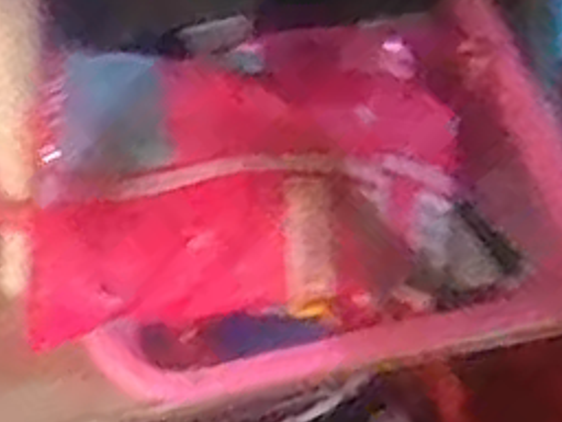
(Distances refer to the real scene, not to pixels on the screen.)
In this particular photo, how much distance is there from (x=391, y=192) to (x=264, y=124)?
0.070 m

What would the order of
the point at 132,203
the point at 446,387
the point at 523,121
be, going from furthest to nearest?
the point at 446,387 → the point at 523,121 → the point at 132,203

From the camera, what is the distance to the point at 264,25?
0.625 m

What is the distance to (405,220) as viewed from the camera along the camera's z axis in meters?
0.541

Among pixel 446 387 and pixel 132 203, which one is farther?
pixel 446 387

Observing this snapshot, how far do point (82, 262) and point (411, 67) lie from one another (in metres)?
0.197

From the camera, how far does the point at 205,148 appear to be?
493 millimetres

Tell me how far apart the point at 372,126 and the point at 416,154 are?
0.082 ft

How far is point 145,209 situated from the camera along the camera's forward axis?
0.480 m

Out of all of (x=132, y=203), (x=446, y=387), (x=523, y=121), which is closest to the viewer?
(x=132, y=203)

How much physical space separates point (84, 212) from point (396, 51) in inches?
7.34

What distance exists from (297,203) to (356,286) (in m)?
0.042

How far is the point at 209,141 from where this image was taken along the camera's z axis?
0.493 metres

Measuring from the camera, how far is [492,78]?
1.924 feet

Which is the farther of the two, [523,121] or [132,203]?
[523,121]

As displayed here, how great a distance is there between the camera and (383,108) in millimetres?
555

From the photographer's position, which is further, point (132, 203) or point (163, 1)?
point (163, 1)

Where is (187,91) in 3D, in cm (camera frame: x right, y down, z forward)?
(-3.7, -4.7, 49.0)

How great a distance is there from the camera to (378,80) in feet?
1.867

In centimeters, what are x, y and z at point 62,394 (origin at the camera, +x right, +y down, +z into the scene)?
(-9.9, 8.4, 56.0)

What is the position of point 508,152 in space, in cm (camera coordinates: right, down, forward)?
(10.2, -2.7, 58.5)

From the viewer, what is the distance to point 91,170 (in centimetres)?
48.0

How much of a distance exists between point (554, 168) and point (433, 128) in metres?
0.054
